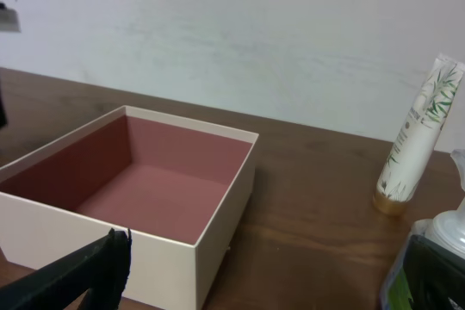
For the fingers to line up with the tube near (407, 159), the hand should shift 16.9 centimetres to the right.
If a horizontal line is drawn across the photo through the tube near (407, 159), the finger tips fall below it.
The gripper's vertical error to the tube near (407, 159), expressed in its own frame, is 7.4 centimetres down.
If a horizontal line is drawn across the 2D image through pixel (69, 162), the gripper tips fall below it.
